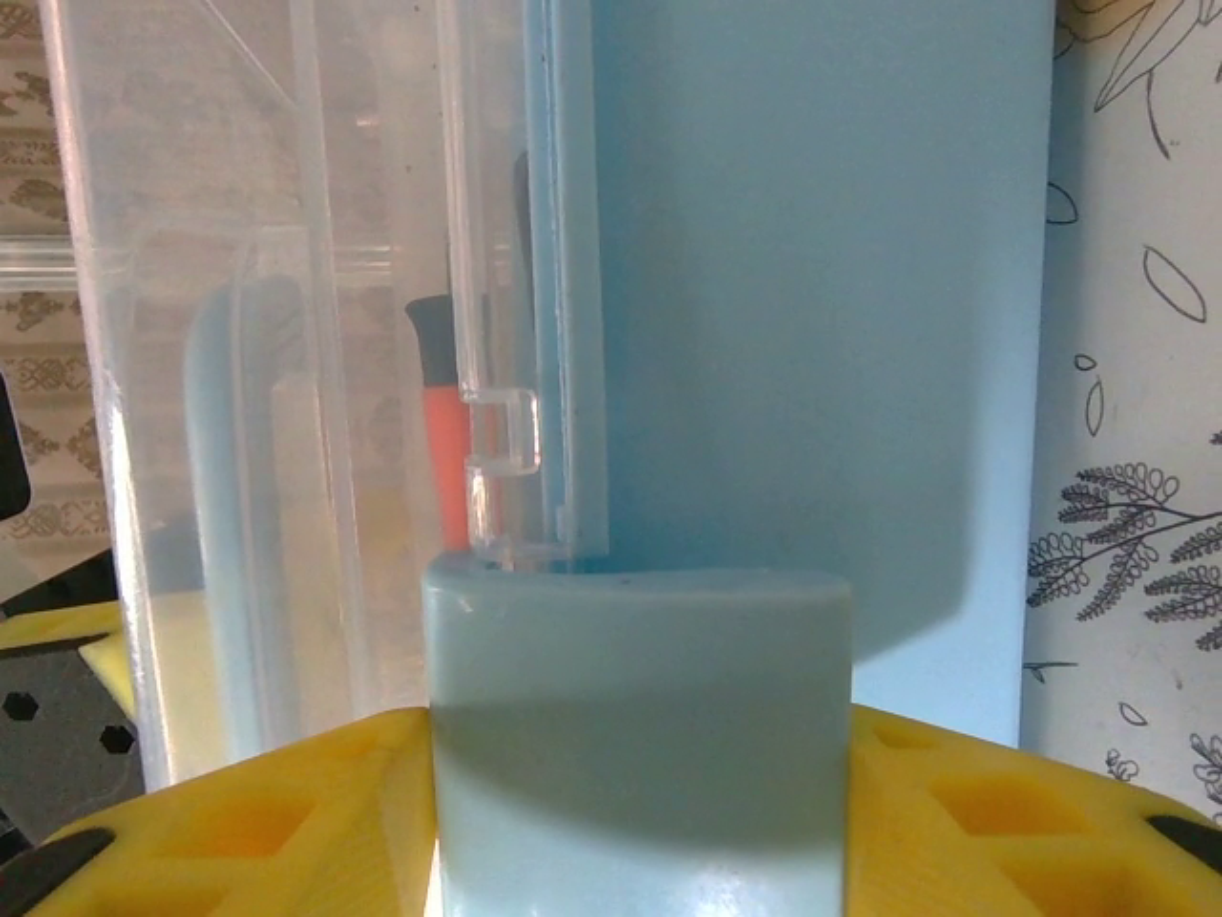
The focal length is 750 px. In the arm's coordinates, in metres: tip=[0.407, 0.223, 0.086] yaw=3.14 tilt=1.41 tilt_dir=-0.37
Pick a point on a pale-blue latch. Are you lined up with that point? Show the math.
Pale-blue latch: pixel (640, 746)
Going straight down, the gripper lands at: (972, 706)
Offset right in the image ≈ 0.015 m, ignoring height (the point only appears left of the landing spot because of the viewpoint)
Offset up in the image ≈ 0.007 m, ignoring height (the point only appears below the landing spot because of the viewpoint)
Image right, in the arm's axes = (cos(yaw), sin(yaw)) = (cos(3.14), sin(3.14)) = (-1.000, 0.002)
Image up, in the arm's axes = (-sin(yaw), cos(yaw)) = (-0.002, -1.000)
Move = offset right * image right + offset up * image up = 0.015 * (-1.000, 0.002) + 0.007 * (-0.002, -1.000) = (-0.015, -0.007) m
Goal = tip + move = (0.407, 0.223) + (-0.015, -0.007) = (0.392, 0.216) m
Length of the move = sqrt((-0.015)^2 + (-0.007)^2) = 0.017 m
Lined up (within 0.02 m)? 0.017 < 0.02, so yes
